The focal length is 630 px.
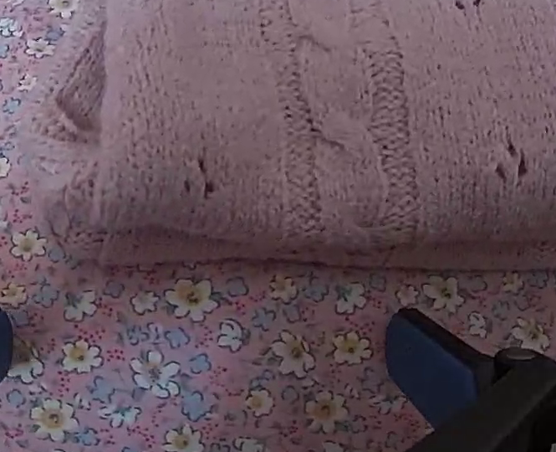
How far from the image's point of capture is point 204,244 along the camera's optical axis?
5.81 inches

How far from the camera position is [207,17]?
0.130 metres

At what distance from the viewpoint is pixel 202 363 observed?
150 millimetres

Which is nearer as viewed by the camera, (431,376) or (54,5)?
(431,376)

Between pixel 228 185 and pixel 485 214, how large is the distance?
0.059m

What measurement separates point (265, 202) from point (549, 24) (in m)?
0.089

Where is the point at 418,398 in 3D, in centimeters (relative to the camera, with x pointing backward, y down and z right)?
(-12.6, 3.6, 3.0)

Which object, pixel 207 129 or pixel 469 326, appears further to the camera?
pixel 469 326

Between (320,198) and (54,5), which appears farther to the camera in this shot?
(54,5)

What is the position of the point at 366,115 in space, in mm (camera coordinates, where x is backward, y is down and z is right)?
(-136, -24, 20)

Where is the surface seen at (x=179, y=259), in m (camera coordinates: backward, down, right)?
(-0.156, 0.009, -0.025)

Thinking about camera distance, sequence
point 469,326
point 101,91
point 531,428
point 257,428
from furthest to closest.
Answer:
point 469,326 → point 257,428 → point 101,91 → point 531,428

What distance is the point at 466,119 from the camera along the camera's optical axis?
13.6cm

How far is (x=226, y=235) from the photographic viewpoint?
135mm

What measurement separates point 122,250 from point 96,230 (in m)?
0.024

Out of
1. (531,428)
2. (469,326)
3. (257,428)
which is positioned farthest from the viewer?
(469,326)

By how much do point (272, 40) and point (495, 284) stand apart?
9.6cm

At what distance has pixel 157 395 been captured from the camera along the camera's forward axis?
0.145 metres

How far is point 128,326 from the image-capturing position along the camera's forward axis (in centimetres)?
15.1

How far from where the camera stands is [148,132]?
0.117 m

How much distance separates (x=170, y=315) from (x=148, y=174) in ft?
0.160

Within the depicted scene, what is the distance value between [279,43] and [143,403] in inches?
3.54

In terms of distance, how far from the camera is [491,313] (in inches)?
6.74
